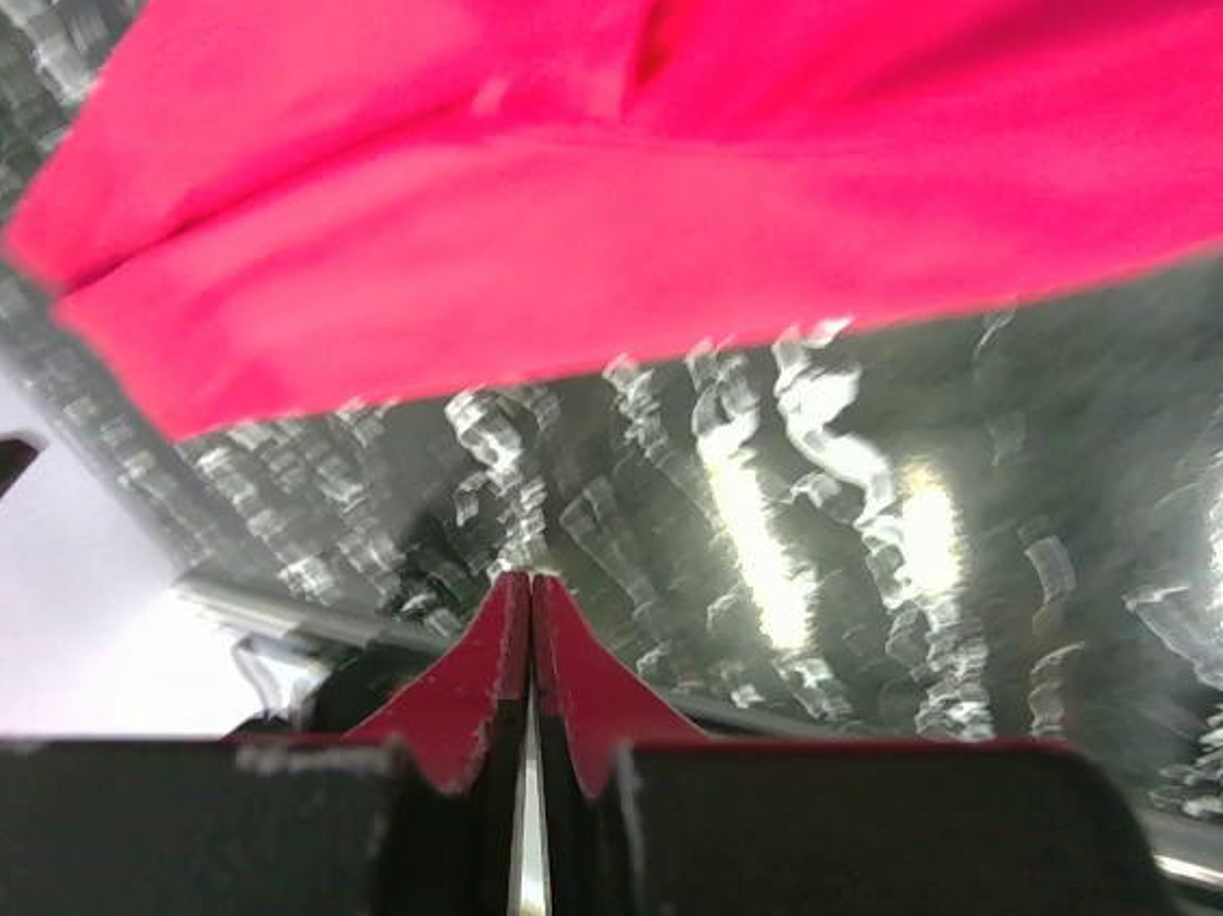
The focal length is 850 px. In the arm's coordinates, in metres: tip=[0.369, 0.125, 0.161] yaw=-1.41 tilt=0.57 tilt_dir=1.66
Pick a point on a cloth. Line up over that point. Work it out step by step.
Cloth: pixel (379, 172)
Spot straight below the gripper: (800, 233)
Offset right in the picture ≈ -0.145 m
Offset up in the picture ≈ -0.020 m, after correcting for the viewing angle (in raw pixels, the point is above the landing spot)
Picture right, in the arm's axes = (cos(yaw), sin(yaw)) = (cos(-1.41), sin(-1.41)) = (0.160, -0.987)
Picture up, in the arm's axes = (-sin(yaw), cos(yaw)) = (0.987, 0.160)
Move = offset right × picture right + offset up × picture up = -0.145 × (0.160, -0.987) + (-0.020) × (0.987, 0.160) = (-0.043, 0.140) m
Target = tip + move = (0.369, 0.125) + (-0.043, 0.140) = (0.326, 0.265) m
Length of the move = √((-0.043)² + 0.140²) = 0.146 m
Lined up already (within 0.02 m)? 0.146 ≥ 0.02, so no
